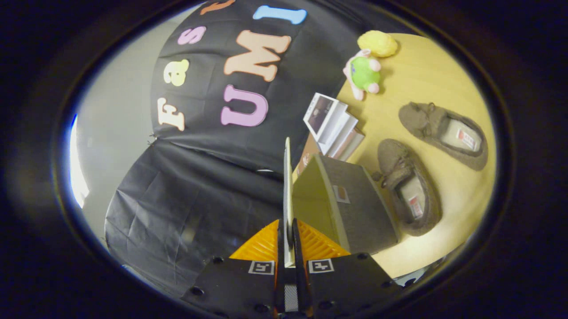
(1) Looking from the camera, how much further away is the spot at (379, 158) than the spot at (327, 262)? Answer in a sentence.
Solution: How much farther the spot at (379, 158) is than the spot at (327, 262) from the camera: 20.7 cm.
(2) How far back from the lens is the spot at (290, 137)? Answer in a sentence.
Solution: The range from the camera to the spot at (290, 137) is 103.8 cm.
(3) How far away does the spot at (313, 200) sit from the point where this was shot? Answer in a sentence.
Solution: The spot at (313, 200) appears at a camera distance of 47.1 cm.
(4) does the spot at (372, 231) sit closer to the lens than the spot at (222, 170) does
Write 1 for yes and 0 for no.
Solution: 1
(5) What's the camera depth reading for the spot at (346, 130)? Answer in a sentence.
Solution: The range from the camera to the spot at (346, 130) is 42.1 cm.
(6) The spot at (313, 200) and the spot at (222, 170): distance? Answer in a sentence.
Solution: The real-world distance between the spot at (313, 200) and the spot at (222, 170) is approximately 80.8 cm.
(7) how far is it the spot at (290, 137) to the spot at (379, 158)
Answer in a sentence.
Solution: A string stretched from the spot at (290, 137) to the spot at (379, 158) would measure 81.7 cm.
